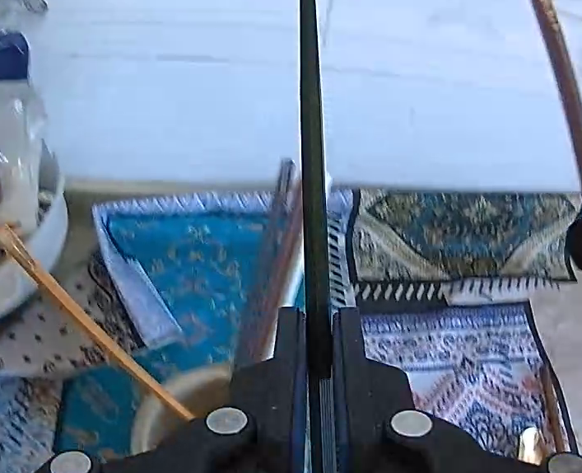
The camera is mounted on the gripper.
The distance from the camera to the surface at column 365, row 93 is 38.2 cm.
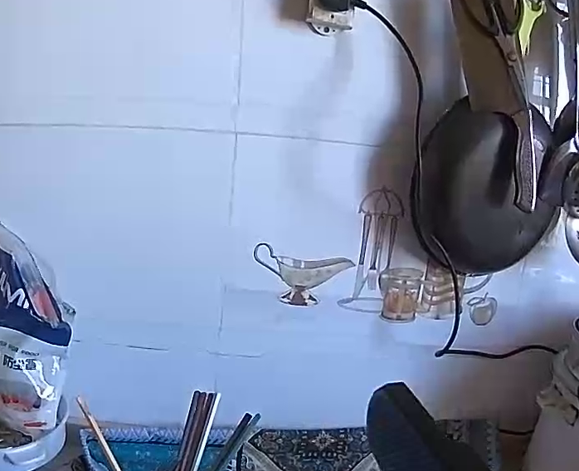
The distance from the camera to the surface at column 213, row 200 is 63.2 cm.
